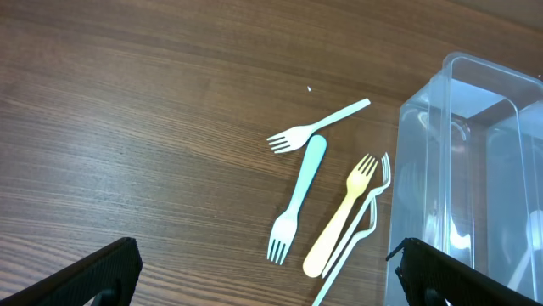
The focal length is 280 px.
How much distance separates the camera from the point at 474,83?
12.97 inches

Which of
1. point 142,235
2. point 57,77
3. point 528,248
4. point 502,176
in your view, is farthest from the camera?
point 502,176

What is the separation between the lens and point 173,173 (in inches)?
11.92

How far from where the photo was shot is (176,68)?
0.343 m

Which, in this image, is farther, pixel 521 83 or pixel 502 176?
pixel 502 176

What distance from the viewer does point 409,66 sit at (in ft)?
1.356

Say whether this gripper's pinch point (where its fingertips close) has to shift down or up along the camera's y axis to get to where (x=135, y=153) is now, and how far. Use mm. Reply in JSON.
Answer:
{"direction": "up", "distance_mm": 34}

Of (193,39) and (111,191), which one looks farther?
(193,39)

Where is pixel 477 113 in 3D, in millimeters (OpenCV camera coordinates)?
(285, -56, 377)

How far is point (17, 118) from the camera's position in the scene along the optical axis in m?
0.292

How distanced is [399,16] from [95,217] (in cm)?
50.9

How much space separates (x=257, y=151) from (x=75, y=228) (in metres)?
0.202

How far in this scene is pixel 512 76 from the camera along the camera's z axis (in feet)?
1.018

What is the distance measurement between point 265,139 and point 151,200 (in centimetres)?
14.4

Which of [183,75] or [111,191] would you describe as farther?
[183,75]

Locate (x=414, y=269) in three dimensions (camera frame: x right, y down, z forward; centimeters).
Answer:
(4.6, 3.7, 8.7)

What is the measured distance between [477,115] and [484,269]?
20.4 cm

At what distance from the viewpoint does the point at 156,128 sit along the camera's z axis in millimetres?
315

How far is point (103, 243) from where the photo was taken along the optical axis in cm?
27.0

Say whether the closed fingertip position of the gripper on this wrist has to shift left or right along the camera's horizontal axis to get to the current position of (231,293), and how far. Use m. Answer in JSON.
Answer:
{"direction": "left", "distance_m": 0.039}

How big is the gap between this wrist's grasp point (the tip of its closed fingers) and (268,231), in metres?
0.213

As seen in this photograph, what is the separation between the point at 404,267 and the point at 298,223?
221mm

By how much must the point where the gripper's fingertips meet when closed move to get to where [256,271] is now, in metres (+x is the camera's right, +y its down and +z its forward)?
(-0.014, 0.089, 0.192)

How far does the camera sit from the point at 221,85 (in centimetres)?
34.7

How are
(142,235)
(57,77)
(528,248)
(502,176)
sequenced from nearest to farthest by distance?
(142,235) < (57,77) < (528,248) < (502,176)

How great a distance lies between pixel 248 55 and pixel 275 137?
0.120m

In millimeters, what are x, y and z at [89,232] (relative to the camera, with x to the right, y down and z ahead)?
(-180, 78, 271)
